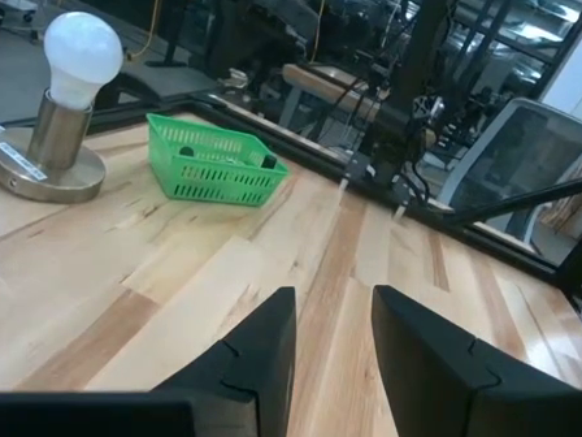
Prompt: Compute the depth of the spot at <493, 237> in camera coordinates.
Response: It's about 75.8 cm away.

Prompt: Depth reading at the spot at <276, 221>?
Response: 51.7 cm or so.

Prompt: How much farther off is the spot at <16, 100> than the spot at <408, 55>?
Response: I'd say 199.0 cm.

Prompt: Looking at this photo, what's the depth of the spot at <140, 351>?
Response: That's 27.5 cm.

Prompt: How far is it from the spot at <493, 237> over to the spot at <344, 99>?
Response: About 135.6 cm apart.

